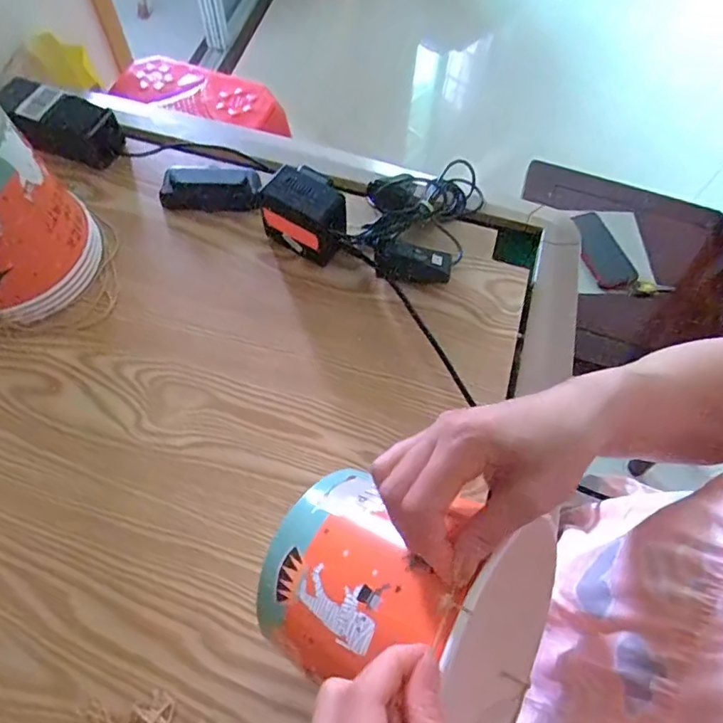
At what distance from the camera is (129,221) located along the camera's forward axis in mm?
602

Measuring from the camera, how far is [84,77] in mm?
1070

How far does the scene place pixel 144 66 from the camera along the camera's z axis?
1.013 metres

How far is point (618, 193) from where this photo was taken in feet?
3.533

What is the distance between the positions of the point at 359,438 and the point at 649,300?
729mm

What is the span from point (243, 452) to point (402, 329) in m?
0.194

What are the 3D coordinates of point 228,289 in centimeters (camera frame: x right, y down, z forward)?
(-13.7, -7.4, 55.8)

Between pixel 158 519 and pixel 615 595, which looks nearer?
pixel 615 595

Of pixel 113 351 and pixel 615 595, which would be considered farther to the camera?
pixel 113 351

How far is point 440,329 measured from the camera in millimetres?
543

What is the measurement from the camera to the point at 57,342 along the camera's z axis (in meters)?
0.523

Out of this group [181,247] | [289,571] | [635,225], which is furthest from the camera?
[635,225]

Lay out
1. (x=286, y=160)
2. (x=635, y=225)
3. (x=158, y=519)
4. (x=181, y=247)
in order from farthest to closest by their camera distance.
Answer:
1. (x=635, y=225)
2. (x=286, y=160)
3. (x=181, y=247)
4. (x=158, y=519)

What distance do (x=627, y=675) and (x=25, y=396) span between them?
0.515 metres

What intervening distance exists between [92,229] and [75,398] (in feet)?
0.618

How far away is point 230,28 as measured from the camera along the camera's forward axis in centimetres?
195.4

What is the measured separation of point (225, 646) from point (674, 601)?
308 millimetres

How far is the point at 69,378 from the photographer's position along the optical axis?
0.506m

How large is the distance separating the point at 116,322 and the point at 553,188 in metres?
0.893

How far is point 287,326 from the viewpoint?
539mm

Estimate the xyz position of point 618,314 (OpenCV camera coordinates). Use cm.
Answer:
(45.8, -8.4, 96.6)

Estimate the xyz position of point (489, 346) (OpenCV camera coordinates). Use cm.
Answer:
(12.6, -1.4, 53.6)
